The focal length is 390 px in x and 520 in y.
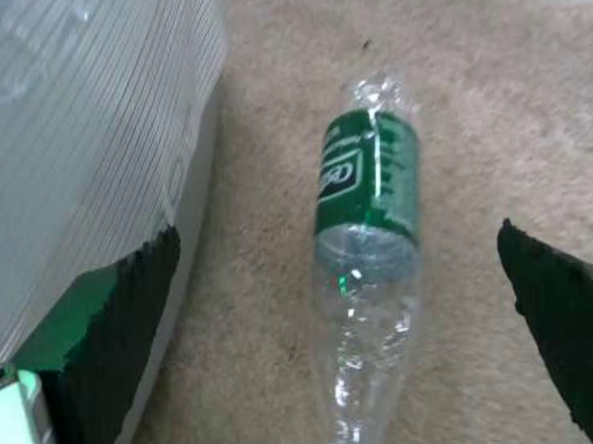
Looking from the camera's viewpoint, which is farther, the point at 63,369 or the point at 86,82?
the point at 86,82

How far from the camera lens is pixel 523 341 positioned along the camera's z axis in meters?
0.21

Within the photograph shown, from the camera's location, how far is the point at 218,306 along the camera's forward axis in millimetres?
249

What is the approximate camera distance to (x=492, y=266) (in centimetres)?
23.4

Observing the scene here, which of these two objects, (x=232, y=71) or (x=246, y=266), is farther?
(x=232, y=71)

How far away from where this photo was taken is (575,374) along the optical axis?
0.09 m

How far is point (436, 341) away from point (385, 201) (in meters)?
0.07

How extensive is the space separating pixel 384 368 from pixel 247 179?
152mm

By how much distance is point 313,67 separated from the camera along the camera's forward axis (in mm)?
330

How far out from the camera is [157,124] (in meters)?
0.19

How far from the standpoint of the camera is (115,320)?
8.5 centimetres

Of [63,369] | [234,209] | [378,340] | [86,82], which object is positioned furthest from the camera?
[234,209]

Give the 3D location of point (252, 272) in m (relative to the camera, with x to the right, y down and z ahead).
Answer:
(-0.028, 0.025, 0.256)

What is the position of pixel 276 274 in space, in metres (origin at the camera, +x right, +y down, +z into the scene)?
(-0.012, 0.026, 0.252)

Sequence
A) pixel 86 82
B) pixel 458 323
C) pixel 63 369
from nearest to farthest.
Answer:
pixel 63 369
pixel 86 82
pixel 458 323

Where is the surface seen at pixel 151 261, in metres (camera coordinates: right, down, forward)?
(-0.038, 0.008, 0.104)

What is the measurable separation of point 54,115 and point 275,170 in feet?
0.53

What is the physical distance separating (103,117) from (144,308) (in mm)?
88

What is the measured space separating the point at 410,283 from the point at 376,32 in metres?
0.21

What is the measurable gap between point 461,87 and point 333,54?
0.11 m

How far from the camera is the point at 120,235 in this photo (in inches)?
6.74

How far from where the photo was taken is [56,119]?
0.474 ft

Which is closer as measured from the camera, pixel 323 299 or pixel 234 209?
pixel 323 299
